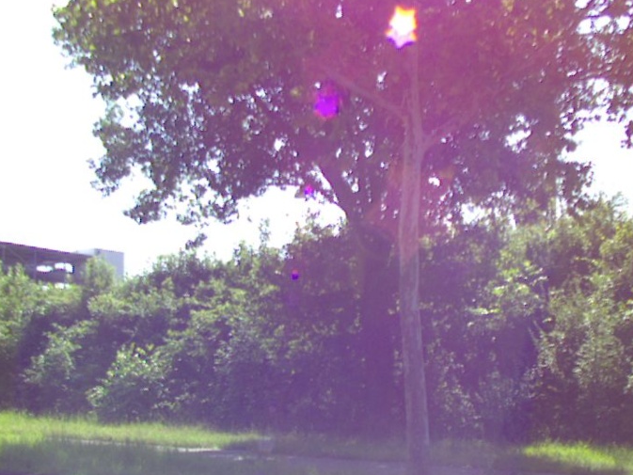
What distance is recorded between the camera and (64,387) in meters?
34.9

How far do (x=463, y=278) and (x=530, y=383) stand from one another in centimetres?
298

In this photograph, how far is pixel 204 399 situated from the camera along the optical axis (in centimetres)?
3054

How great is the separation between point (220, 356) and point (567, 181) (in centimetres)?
1815

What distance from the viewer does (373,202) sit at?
26.3 m

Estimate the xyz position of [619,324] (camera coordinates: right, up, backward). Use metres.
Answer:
(7.28, -2.08, -22.97)

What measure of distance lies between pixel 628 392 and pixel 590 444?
151 cm

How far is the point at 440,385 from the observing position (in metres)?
24.0

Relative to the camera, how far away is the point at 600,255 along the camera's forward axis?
2725 centimetres

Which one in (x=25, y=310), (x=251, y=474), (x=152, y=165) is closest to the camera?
(x=251, y=474)

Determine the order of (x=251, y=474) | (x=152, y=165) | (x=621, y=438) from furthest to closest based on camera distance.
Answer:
1. (x=152, y=165)
2. (x=621, y=438)
3. (x=251, y=474)

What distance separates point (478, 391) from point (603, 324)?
13.2 ft

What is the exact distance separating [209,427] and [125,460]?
1202 centimetres

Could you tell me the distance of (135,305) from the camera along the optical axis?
3861 cm

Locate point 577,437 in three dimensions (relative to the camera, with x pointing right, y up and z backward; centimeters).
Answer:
(602, -451, -2161)

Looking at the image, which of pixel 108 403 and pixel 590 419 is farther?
pixel 108 403

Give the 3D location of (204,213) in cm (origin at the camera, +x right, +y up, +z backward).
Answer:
(-323, 63, -2709)

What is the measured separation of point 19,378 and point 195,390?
997 centimetres

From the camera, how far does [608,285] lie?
79.9 ft

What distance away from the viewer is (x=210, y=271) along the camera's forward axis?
40296 mm

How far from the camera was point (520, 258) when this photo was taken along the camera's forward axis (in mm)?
28768

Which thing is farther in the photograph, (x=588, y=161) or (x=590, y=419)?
(x=590, y=419)

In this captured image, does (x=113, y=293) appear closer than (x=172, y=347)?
No
